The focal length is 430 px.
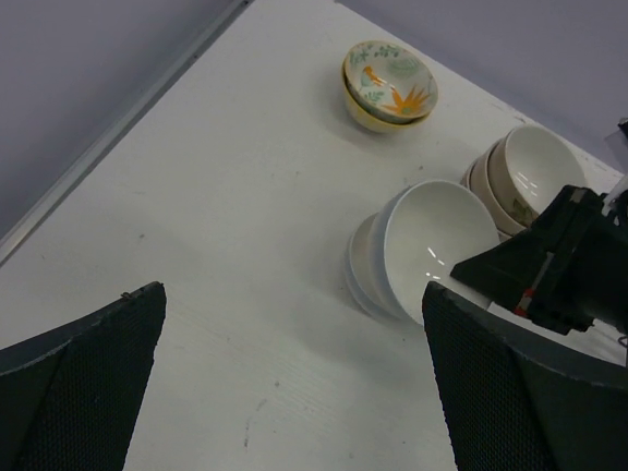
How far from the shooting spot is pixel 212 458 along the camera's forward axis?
0.347m

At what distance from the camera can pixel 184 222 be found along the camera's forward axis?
1.406 ft

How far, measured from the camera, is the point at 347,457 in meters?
0.376

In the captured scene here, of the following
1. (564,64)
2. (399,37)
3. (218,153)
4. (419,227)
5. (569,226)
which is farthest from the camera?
(399,37)

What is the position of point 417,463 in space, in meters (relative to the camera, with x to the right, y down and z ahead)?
(0.096, 0.213, 0.389)

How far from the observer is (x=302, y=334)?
1.355 ft

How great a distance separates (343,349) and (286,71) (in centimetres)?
36.0

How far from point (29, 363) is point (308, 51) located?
572mm

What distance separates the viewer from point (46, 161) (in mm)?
423

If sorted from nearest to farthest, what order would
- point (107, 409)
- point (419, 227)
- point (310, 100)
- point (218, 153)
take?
point (107, 409) → point (419, 227) → point (218, 153) → point (310, 100)

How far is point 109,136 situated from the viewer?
0.457 m

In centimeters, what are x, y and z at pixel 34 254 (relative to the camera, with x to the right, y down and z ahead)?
(-25.2, 1.7, 37.7)

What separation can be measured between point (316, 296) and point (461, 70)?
0.469 m

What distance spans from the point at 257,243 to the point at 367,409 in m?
0.195

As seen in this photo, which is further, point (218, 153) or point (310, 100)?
point (310, 100)

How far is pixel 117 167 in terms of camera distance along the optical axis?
0.435 meters

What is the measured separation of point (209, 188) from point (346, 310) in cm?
19.3

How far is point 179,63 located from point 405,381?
0.457 metres

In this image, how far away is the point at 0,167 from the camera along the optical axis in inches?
14.61

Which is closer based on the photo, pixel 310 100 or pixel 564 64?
pixel 310 100

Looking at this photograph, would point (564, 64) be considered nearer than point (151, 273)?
No

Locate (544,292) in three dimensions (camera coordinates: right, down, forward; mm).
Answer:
(156, 39, 286)

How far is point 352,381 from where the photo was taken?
0.407 metres
